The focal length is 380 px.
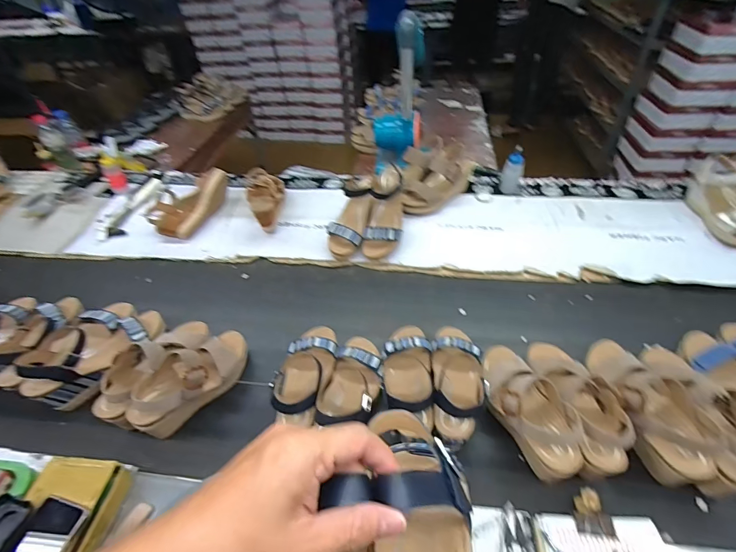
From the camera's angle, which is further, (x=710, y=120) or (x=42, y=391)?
(x=710, y=120)

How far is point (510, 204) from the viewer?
3.650 feet

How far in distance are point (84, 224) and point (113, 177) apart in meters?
0.171

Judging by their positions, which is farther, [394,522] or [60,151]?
[60,151]

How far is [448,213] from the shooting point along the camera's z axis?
1.089 metres

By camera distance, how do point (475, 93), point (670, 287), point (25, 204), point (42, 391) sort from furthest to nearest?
point (475, 93), point (25, 204), point (670, 287), point (42, 391)

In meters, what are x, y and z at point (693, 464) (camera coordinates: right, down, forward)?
(0.452, 0.262, 0.534)

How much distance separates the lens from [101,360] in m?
0.725

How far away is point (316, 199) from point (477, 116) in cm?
97.8

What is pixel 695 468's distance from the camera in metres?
0.528

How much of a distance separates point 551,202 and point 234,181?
974 millimetres

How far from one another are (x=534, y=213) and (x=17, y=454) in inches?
48.29

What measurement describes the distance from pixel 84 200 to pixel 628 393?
1.516 m

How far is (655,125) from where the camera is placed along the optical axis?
6.944 ft

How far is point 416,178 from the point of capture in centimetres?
112.1

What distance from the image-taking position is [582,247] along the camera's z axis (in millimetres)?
972

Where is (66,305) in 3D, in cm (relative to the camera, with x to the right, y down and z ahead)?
(-68.5, 6.8, 87.4)

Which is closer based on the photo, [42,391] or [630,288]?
[42,391]

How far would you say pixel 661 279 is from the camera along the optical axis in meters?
0.864

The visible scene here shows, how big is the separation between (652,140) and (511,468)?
7.421 ft

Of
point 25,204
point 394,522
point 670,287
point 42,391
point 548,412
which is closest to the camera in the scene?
point 394,522

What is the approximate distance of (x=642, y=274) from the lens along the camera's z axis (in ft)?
2.877

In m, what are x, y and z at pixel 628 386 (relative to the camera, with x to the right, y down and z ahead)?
(0.401, 0.170, 0.592)
